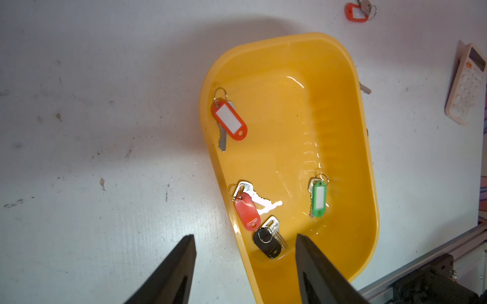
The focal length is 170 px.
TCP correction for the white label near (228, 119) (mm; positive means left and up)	(17, 30)
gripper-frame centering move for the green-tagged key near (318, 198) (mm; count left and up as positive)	(-105, -78)
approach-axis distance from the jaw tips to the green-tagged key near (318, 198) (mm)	122
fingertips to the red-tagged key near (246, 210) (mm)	108
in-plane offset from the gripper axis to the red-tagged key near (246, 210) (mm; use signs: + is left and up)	(-3, -63)
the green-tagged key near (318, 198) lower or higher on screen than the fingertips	higher
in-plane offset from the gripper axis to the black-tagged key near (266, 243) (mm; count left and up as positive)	(-28, -108)
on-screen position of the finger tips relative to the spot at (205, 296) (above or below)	above
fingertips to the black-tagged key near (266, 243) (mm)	137
